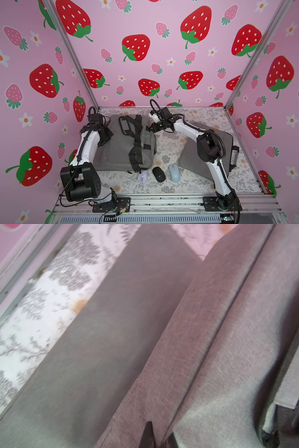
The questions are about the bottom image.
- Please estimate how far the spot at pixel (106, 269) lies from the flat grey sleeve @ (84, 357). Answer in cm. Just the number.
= 13.9
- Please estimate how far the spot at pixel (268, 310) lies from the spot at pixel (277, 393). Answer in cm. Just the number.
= 5.3
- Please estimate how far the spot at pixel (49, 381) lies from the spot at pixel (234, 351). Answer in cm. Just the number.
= 23.3
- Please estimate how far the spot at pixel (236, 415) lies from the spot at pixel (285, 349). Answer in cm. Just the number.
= 5.9
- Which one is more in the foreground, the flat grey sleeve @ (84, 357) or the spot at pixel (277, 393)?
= spot at pixel (277, 393)
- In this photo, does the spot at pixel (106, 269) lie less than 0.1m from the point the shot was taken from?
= no
